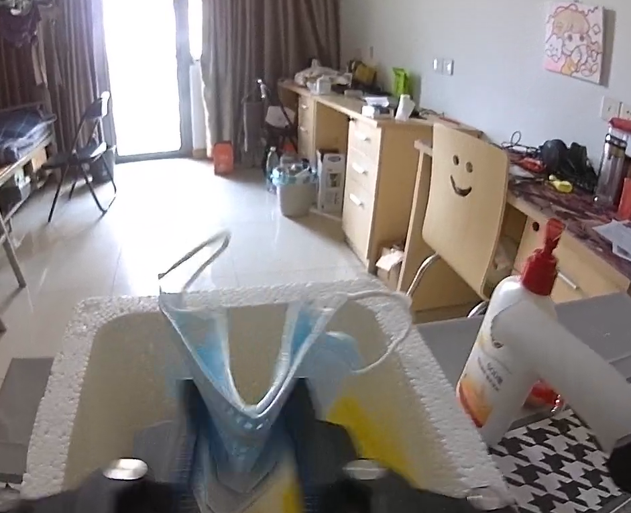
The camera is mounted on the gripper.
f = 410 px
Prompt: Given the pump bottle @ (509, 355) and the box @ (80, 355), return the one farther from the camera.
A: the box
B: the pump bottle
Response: B

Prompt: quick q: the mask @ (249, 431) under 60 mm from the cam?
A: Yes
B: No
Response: B

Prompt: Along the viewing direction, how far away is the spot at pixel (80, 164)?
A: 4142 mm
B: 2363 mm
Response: B

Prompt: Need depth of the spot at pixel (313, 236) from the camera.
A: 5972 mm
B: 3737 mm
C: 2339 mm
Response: C

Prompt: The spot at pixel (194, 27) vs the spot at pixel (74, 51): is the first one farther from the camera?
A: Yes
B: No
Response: A

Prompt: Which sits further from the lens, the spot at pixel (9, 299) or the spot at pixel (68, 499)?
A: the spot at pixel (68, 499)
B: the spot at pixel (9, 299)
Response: B

